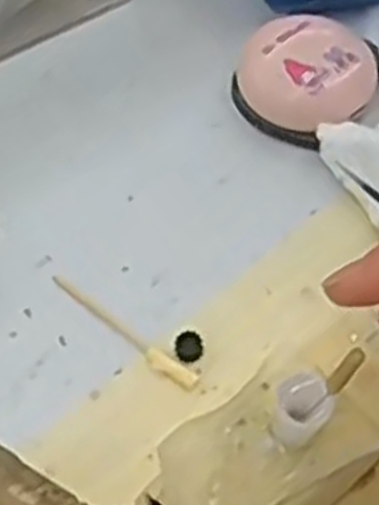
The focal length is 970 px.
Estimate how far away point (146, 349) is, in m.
0.297
